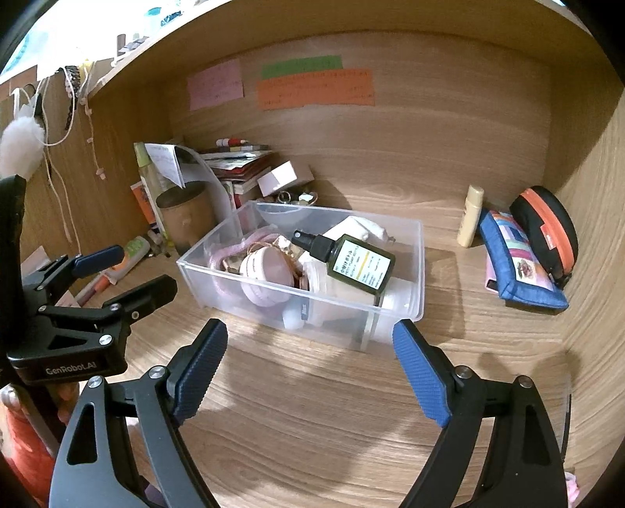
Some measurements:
How much distance separates the camera from the cream tube seen at (x=470, y=214) (cm)?
30.9 cm.
In this picture, how far from the camera is the dark green spray bottle seen at (x=352, y=262) (cm)?
19.7 cm.
depth of the spot at pixel (x=239, y=120)
(in cm)
40.4 cm.
Which one's further back, the spot at pixel (x=137, y=288) or the spot at pixel (x=270, y=458)?
The spot at pixel (x=270, y=458).
I wonder if the spot at pixel (x=338, y=358) is further away from the camera than the spot at pixel (x=149, y=286).
Yes.
distance camera the spot at pixel (x=515, y=261)
(in cm)
21.5 cm.
